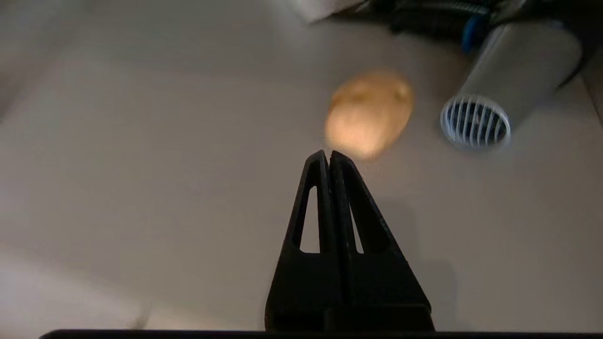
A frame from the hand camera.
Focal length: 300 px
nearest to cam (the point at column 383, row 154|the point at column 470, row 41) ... the point at column 383, row 154
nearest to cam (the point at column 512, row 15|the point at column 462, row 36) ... the point at column 512, row 15
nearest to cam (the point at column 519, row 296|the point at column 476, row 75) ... the point at column 519, row 296
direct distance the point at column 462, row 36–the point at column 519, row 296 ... 254 millimeters
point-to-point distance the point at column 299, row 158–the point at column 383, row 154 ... 68 millimeters
